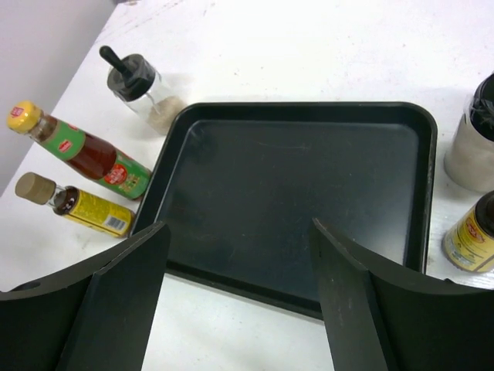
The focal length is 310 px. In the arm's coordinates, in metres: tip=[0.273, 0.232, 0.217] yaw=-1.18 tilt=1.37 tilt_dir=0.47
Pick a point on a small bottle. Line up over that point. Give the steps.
Small bottle: at (71, 202)
Spot straight below the gripper: (316, 289)
Gap right in the picture ≈ -0.244 m
Gap up in the picture ≈ 0.093 m
Picture right, in the arm's axes = (cos(yaw), sin(yaw)) = (cos(-1.18), sin(-1.18)) = (0.381, -0.925)
Picture up, in the arm's axes = (-sin(yaw), cos(yaw)) = (0.925, 0.381)
Move = gap right × picture right + gap up × picture up = -0.244 × (0.381, -0.925) + 0.093 × (0.925, 0.381) = (-0.007, 0.261) m
Goal = tip + move = (0.273, 0.232) + (-0.007, 0.261) = (0.266, 0.493) m
Length of the move = √((-0.007)² + 0.261²) = 0.261 m
Already lined up (within 0.02 m)? 0.261 ≥ 0.02, so no
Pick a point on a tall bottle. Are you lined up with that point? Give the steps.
Tall bottle: at (89, 154)
Spot straight below the gripper: (316, 289)
Gap right in the picture ≈ -0.223 m
Gap up in the picture ≈ 0.147 m
Picture right, in the arm's axes = (cos(yaw), sin(yaw)) = (cos(-1.18), sin(-1.18)) = (0.381, -0.925)
Picture up, in the arm's axes = (-sin(yaw), cos(yaw)) = (0.925, 0.381)
Move = gap right × picture right + gap up × picture up = -0.223 × (0.381, -0.925) + 0.147 × (0.925, 0.381) = (0.051, 0.262) m
Goal = tip + move = (0.273, 0.232) + (0.051, 0.262) = (0.324, 0.494) m
Length of the move = √(0.051² + 0.262²) = 0.267 m
Lined up (within 0.02 m)? 0.267 ≥ 0.02, so no
